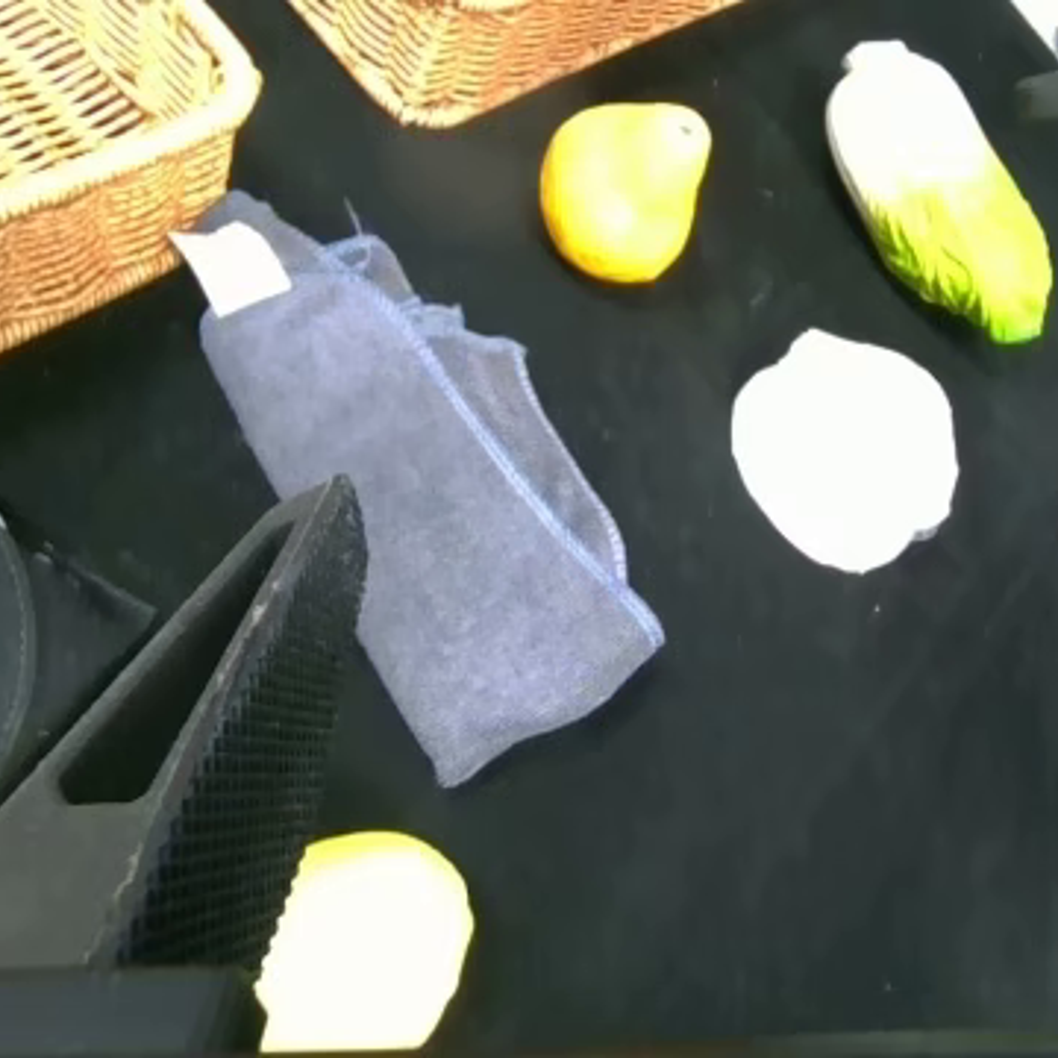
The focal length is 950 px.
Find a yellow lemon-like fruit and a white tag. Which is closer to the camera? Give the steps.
Yellow lemon-like fruit: pixel (627, 160), depth ≈ 38.3 cm
White tag: pixel (233, 263), depth ≈ 30.7 cm
Comparison: 30.7 < 38.3
Answer: white tag
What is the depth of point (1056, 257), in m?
0.598
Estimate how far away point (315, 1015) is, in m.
0.221
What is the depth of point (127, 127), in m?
0.330
